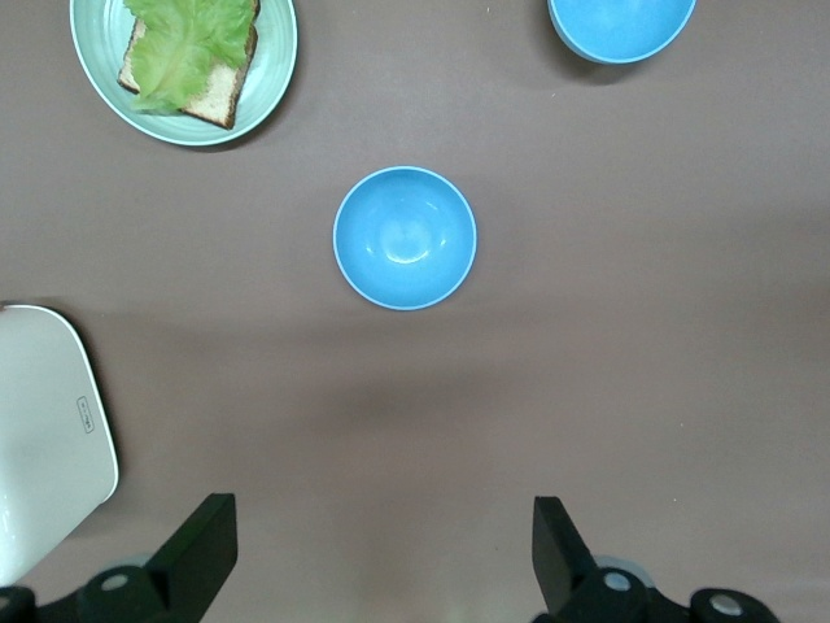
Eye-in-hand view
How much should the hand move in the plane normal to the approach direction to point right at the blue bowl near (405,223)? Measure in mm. left: 4; up: 125
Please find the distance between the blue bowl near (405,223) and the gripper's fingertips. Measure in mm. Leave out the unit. 373
